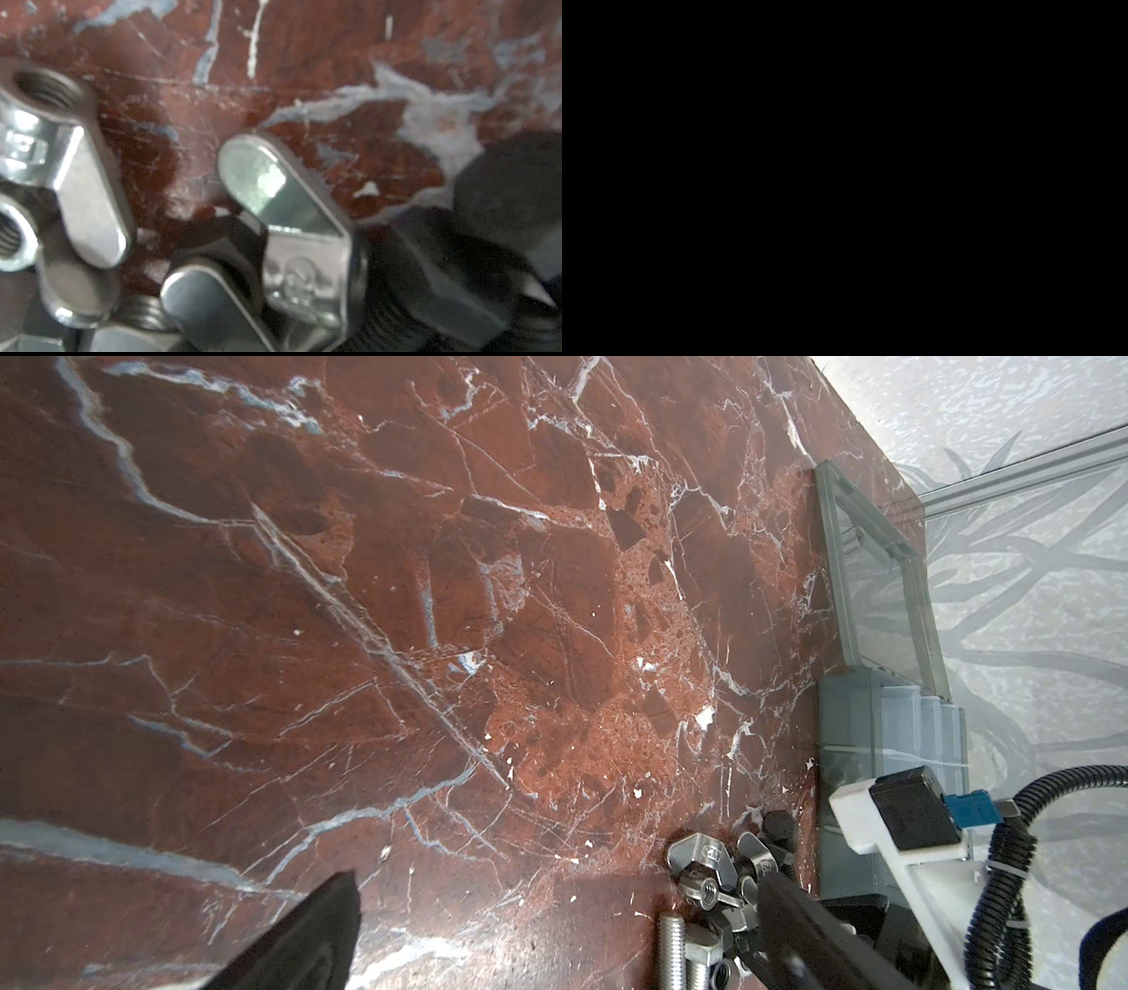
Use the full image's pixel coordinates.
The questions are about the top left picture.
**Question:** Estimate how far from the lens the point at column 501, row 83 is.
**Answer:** around 8 cm

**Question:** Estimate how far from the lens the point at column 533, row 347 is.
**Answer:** around 8 cm

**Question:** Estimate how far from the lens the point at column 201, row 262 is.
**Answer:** around 8 cm

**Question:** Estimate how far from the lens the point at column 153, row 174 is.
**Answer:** around 9 cm

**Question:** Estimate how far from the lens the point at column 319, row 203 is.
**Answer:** around 7 cm

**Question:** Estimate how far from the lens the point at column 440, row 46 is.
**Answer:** around 8 cm

